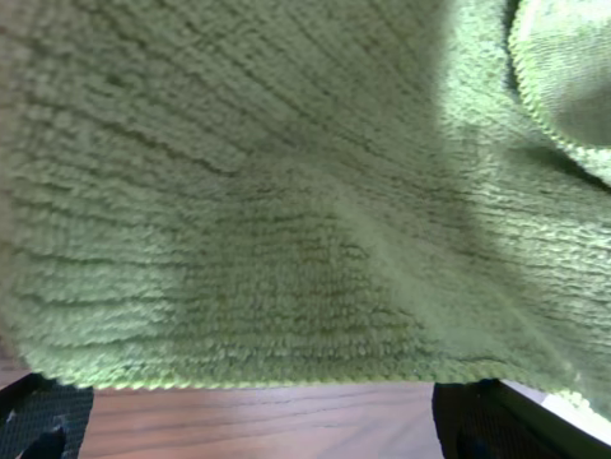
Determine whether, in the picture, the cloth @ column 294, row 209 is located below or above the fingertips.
above
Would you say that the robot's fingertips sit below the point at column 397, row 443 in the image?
no
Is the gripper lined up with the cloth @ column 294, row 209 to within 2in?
yes
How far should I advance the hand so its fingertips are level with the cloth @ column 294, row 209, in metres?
about 0.014m
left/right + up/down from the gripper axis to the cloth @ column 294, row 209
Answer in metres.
right by 0.009m; up by 0.036m
